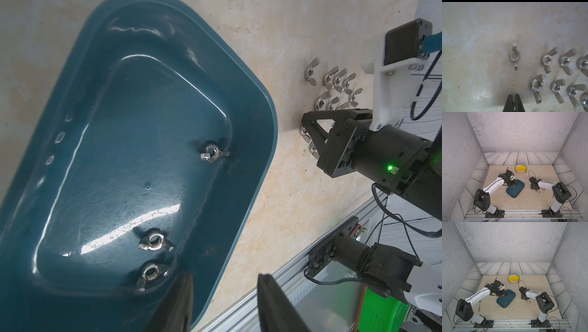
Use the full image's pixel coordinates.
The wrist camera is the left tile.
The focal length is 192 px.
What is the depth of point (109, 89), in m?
0.158
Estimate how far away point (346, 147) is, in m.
0.202
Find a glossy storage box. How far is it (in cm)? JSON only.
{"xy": [146, 122], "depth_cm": 17.9}
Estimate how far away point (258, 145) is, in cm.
20.1
